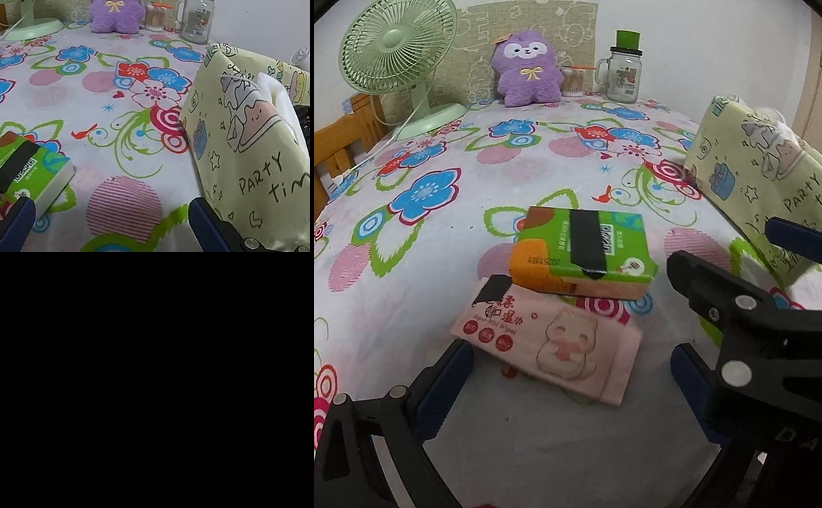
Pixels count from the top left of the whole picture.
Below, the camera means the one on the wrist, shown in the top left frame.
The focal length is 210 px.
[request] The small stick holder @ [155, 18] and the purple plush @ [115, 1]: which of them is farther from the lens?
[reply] the small stick holder
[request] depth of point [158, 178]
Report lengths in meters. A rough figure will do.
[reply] 0.18 meters
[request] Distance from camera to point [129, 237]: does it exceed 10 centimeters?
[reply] yes
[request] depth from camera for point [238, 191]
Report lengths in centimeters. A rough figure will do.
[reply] 12 centimeters
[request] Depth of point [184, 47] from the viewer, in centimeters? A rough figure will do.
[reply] 47 centimeters
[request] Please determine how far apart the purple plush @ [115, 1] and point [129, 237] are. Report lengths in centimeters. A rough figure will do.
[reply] 50 centimeters
